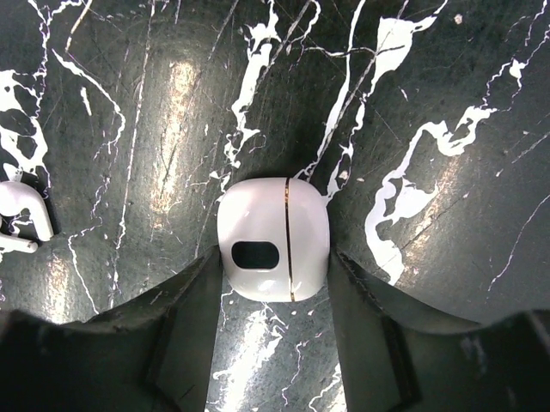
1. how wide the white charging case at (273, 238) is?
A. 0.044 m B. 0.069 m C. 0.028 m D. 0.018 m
A
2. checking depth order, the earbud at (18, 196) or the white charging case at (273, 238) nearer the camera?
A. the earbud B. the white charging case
B
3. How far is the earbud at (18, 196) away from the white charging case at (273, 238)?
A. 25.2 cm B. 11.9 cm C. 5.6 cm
B
